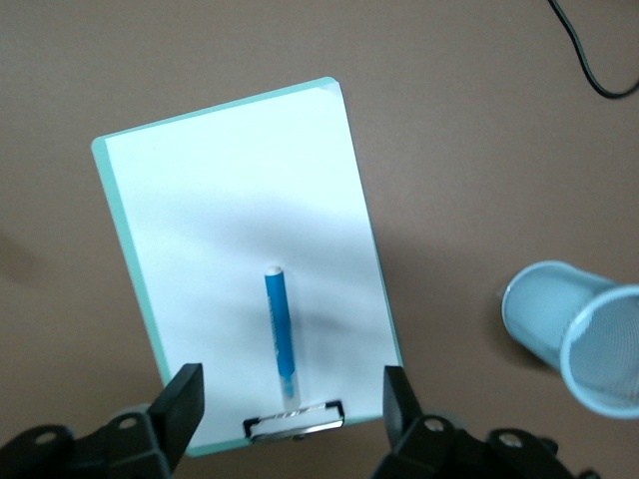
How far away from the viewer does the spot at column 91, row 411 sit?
36.9cm
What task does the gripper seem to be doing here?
It seems to be getting ready to pick up the blue marker.
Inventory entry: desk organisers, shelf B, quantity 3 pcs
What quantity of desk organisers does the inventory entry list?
The entry lists 3 pcs.
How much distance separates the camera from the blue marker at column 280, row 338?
34.2cm
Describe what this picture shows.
Two black gripper fingers reach over a brown surface where a blue marker lies on a teal-edged clipboard with white paper, with a pale blue mesh cup on its side to the right and part of a dark cable at the top right.
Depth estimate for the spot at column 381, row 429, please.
36.4cm
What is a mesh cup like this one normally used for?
It is normally used to hold pens and other stationery on a desk.
